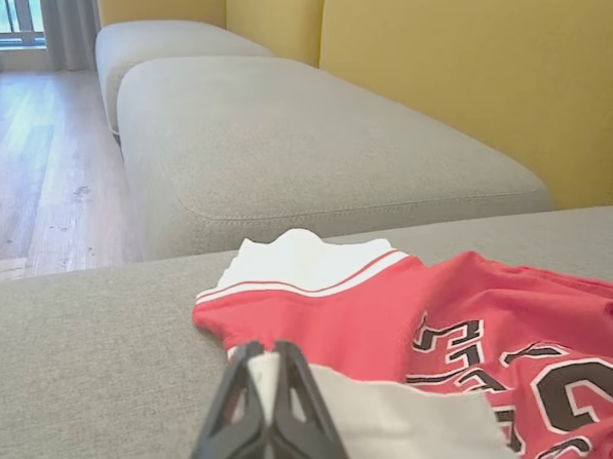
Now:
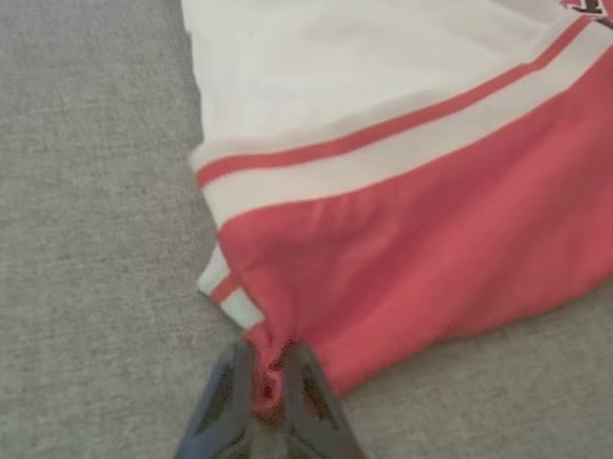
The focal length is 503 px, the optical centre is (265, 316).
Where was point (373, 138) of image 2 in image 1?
hidden
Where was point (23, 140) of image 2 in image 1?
[142, 408]
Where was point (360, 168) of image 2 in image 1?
hidden
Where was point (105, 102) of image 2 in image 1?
[180, 383]
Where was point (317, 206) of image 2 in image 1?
hidden
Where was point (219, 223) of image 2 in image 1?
hidden
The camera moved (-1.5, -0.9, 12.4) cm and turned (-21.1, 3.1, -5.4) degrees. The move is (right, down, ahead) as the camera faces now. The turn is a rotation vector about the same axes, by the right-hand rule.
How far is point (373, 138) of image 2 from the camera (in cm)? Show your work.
Same point in image 1: hidden, so can't triangulate
Depth ≈ 11.4 cm
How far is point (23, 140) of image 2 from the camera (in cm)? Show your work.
Same point in image 1: (142, 408)
Lens distortion: small
Without the rotation = (142, 408) rotated by (21.1, -3.1, 5.4) degrees = (112, 207)
Disparity in x = 112 - 23 = 89 px
Pixels from centre = 112 - 265 = -153 px
Depth = (focal length × move right - pixels from centre × move ahead) / disparity = (503 × (-1.5) - (-153) × 12.4) / 89 = (-754.5 - (-1897.2)) / 89 = 1142.7 / 89 = 12.8 cm
